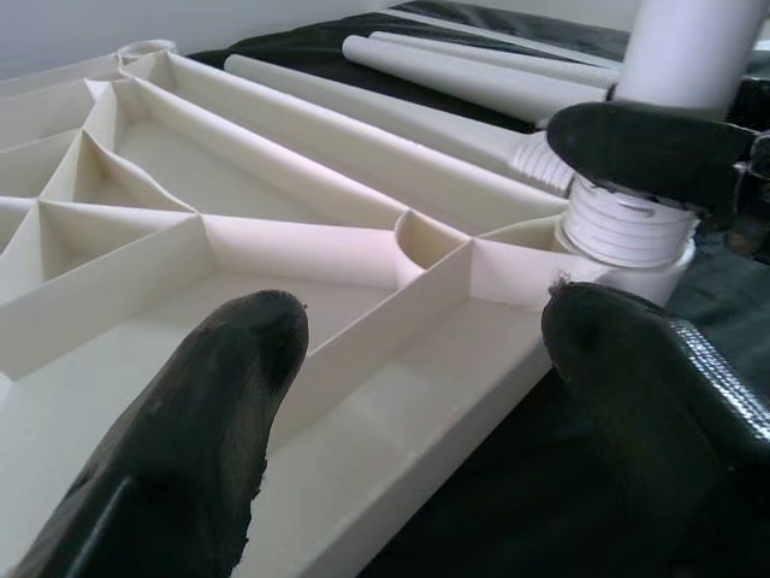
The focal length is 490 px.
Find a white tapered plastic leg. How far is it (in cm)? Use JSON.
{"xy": [522, 95], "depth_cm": 34.0}
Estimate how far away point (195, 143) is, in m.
0.315
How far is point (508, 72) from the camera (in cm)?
35.6
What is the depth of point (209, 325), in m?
0.076
